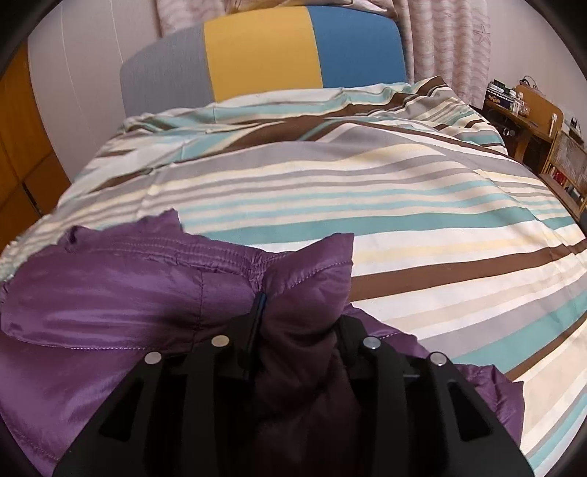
Input: Range to the point at [440, 291], in metres?
Output: approx. 0.120 m
Input: When you look at this picture and think about how far things are from the camera, which would you say is nearer, the point at [179, 126] or the point at [347, 161]?
Output: the point at [347, 161]
Input: How far is the point at [416, 136] from me, looking through this camera, in metres?
Output: approx. 0.223 m
Input: Say the depth of the point at [142, 340]. Answer in metres.
Output: approx. 0.095 m
Input: please estimate depth for the point at [375, 207]
Answer in metres.
Output: approx. 0.173 m
Input: How far into the scene is the point at [212, 219], counting from the camera, in metres?
Output: approx. 0.183 m
Input: Distance, the point at [142, 340] to the point at [212, 219], in metres?
Output: approx. 0.116 m
